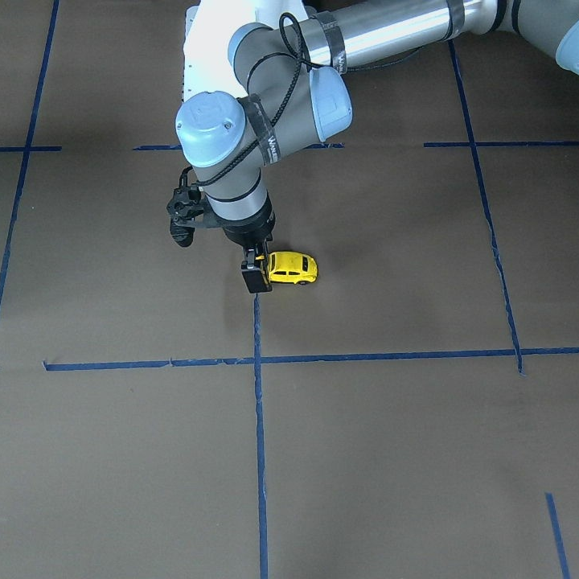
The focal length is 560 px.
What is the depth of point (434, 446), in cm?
79.2
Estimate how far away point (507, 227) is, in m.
0.952
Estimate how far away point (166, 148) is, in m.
0.983
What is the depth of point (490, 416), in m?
0.814
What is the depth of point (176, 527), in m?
0.735
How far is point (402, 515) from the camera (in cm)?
75.3
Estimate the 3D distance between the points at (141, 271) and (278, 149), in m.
0.364
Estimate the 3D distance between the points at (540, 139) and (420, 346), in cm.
48.3
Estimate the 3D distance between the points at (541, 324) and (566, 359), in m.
0.065
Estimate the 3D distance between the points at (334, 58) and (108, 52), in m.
0.570
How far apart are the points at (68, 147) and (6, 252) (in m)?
0.218
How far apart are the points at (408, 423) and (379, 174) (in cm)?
43.4
